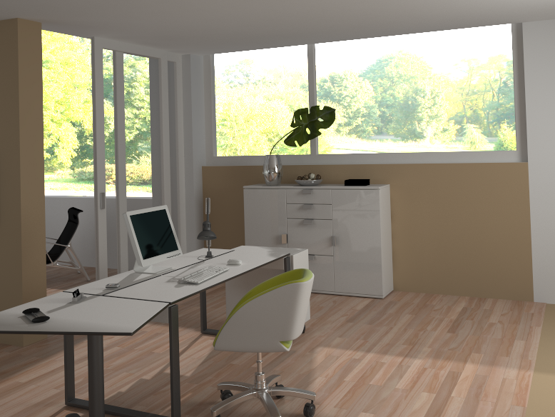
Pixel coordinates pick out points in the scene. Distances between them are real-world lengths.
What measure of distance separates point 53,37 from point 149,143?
899 cm

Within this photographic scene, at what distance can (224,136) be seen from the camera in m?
7.44

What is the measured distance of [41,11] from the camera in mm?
4688

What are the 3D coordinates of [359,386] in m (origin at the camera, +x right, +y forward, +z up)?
(0.52, 4.17, -1.11)

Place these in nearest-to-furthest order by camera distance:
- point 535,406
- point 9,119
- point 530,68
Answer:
point 535,406
point 9,119
point 530,68

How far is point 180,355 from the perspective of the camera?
4.86 m

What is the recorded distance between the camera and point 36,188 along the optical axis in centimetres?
517

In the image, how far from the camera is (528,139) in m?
5.90

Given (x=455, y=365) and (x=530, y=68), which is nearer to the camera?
(x=455, y=365)

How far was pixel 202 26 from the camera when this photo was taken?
5.51m

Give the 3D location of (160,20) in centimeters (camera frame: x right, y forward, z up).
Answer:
(-100, 516, 159)

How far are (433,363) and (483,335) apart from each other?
2.59 ft

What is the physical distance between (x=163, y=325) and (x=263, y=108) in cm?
278

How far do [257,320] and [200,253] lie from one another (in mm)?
1663

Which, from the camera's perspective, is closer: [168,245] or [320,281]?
[168,245]

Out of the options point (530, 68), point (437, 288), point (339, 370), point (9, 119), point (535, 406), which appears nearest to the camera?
point (535, 406)

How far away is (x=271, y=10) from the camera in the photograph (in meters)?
4.90

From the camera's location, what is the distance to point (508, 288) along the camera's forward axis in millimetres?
6156

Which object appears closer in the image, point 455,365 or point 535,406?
point 535,406

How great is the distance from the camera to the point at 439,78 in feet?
20.7

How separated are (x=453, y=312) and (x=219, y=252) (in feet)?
7.27

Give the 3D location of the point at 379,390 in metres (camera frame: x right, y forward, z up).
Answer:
(0.63, 4.10, -1.12)

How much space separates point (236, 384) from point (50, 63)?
40.4ft
